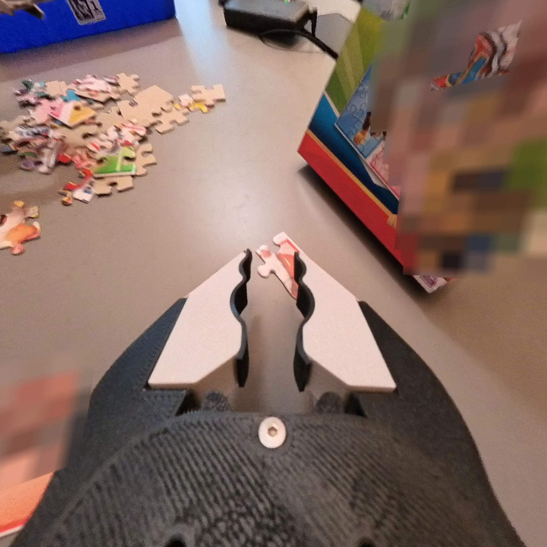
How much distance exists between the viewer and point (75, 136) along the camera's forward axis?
9.80 inches

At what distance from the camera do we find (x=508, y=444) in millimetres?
144

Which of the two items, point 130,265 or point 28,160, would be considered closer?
point 130,265

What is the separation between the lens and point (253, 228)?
8.28 inches

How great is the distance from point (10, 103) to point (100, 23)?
0.656 feet

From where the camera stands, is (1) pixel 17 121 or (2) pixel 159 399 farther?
(1) pixel 17 121

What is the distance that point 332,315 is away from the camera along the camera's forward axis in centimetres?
8.6

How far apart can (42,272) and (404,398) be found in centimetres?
25.3

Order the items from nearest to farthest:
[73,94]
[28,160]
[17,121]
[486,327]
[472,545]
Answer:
1. [472,545]
2. [486,327]
3. [28,160]
4. [17,121]
5. [73,94]

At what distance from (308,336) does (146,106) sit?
33.8cm

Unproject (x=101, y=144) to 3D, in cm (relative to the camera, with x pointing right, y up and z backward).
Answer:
(-18.2, 13.7, -24.4)

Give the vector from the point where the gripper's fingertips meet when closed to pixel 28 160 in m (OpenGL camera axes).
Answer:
(-0.248, 0.100, -0.080)

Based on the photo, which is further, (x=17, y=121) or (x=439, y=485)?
(x=17, y=121)

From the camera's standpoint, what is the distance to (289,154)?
10.07 inches

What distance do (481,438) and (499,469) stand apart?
0.02 m

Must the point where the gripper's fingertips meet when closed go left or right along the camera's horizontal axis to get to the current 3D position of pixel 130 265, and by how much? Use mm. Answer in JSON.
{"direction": "left", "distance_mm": 118}

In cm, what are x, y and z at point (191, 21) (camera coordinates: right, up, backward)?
(-13.9, 42.5, -38.8)

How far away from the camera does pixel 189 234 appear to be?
0.20 metres

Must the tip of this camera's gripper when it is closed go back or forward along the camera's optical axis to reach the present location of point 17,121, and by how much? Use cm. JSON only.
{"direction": "forward", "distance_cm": 10.5}

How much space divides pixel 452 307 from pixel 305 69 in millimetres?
371

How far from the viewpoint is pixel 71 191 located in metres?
0.22

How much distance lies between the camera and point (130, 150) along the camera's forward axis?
242mm

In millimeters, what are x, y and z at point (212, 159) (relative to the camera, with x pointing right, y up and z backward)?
(-65, 122, -247)

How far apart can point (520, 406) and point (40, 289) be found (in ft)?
1.16

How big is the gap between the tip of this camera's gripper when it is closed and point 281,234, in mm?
59

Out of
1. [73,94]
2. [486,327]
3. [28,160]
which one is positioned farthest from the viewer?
[73,94]

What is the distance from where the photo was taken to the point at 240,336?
0.253ft
